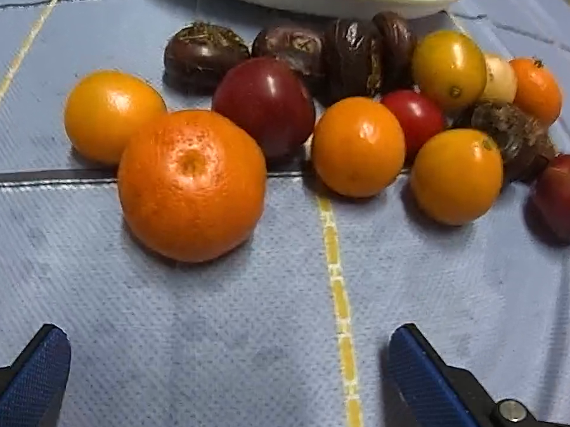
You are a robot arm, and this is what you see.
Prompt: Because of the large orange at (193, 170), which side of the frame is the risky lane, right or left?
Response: left

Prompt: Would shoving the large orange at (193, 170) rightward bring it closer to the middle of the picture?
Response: yes

